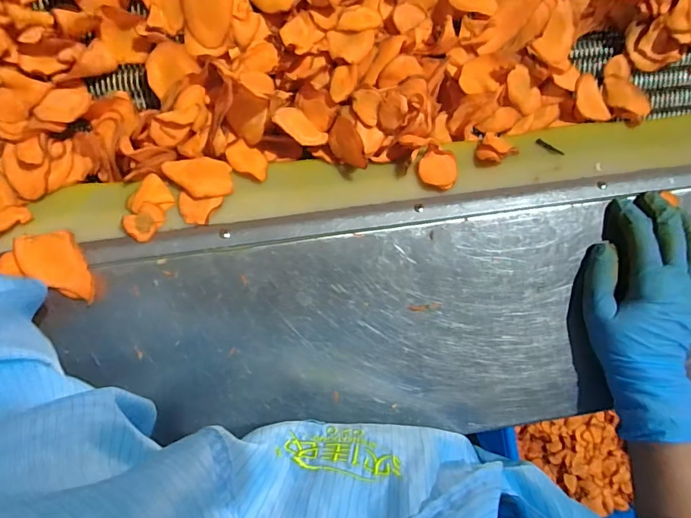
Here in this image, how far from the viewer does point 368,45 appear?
394mm

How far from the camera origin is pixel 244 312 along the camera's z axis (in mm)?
366

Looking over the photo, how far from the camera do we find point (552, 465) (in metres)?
1.312

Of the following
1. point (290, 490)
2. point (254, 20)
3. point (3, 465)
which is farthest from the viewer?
point (254, 20)

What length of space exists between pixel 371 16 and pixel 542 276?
10.85 inches

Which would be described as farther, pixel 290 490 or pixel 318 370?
pixel 318 370

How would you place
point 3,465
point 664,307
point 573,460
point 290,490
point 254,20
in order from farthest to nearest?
point 573,460 > point 254,20 > point 664,307 > point 290,490 > point 3,465

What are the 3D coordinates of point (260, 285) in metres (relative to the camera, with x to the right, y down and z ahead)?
(-0.070, 0.021, 0.366)

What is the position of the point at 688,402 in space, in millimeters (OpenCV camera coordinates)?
(259, 109, 338)

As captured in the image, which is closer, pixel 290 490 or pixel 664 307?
pixel 290 490

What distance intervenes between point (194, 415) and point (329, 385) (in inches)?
4.39

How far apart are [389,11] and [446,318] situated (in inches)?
11.22

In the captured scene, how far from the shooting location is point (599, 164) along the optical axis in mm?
402

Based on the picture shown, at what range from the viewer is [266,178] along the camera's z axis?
15.27 inches

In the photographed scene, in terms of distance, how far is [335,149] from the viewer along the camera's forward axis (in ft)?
1.283

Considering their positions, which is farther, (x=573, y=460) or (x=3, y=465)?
(x=573, y=460)

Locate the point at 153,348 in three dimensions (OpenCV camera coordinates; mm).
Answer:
(-154, 72, 360)

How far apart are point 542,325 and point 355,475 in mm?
220

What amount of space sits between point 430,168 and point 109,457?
31.0 cm

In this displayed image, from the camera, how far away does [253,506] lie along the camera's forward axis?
0.211m

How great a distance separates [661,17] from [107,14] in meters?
0.502

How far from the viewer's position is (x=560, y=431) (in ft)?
4.449

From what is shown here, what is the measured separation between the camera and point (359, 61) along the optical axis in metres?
0.391
